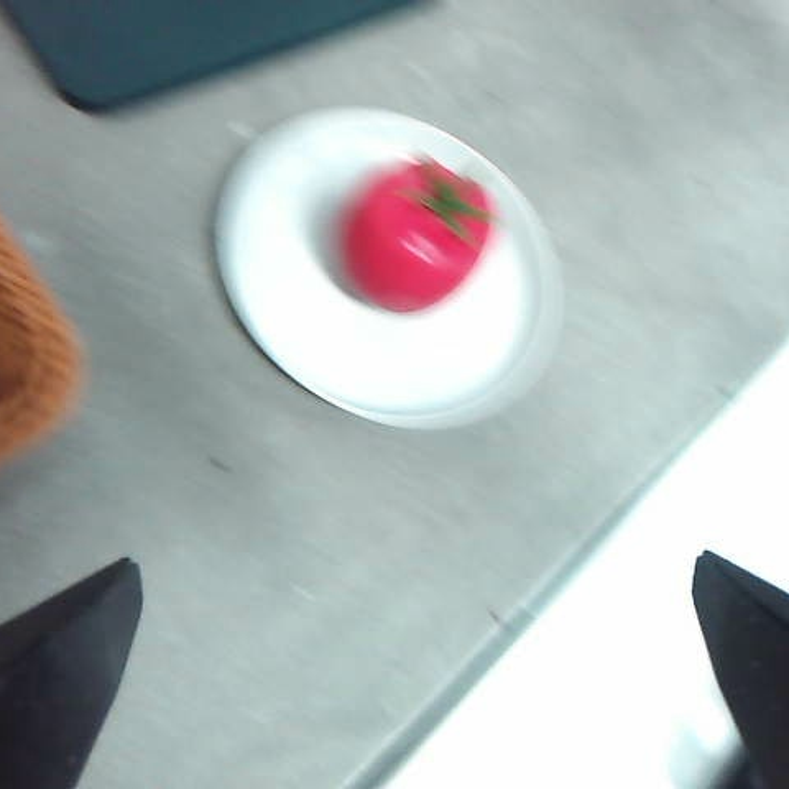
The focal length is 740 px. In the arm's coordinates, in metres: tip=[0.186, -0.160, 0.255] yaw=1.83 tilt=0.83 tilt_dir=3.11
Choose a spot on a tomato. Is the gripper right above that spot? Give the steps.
Tomato: pixel (411, 245)
Where the gripper would land: (260, 677)
Offset right in the image: about 0.049 m
Offset up in the image: about 0.196 m
Image right, in the arm's axes = (cos(yaw), sin(yaw)) = (cos(1.83), sin(1.83)) = (-0.256, 0.967)
Image up, in the arm's axes = (-sin(yaw), cos(yaw)) = (-0.967, -0.256)
Move = offset right * image right + offset up * image up = 0.049 * (-0.256, 0.967) + 0.196 * (-0.967, -0.256) = (-0.202, -0.003) m
Target = tip + move = (0.186, -0.160) + (-0.202, -0.003) = (-0.016, -0.163) m
Distance to move = sqrt((-0.202)^2 + (-0.003)^2) = 0.202 m
Lined up (within 0.02 m)? 0.202 >= 0.02, so no
